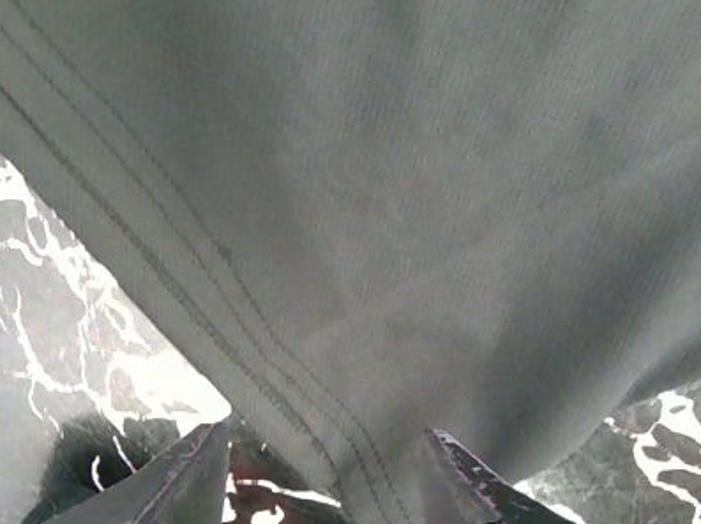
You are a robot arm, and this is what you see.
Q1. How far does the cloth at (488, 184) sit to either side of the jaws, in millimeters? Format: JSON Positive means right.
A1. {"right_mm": 45}

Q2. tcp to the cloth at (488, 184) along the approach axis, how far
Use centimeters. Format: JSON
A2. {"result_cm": 7.8}

